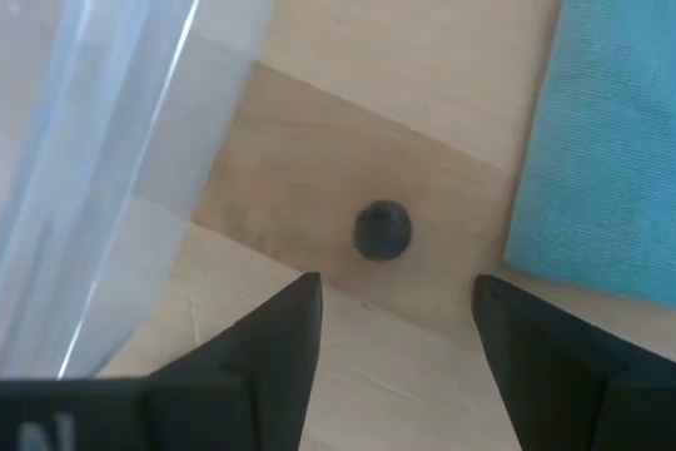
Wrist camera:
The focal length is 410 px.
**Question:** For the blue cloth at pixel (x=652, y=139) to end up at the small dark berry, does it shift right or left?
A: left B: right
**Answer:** A

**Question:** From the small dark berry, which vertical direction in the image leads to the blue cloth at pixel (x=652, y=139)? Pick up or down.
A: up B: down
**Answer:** A

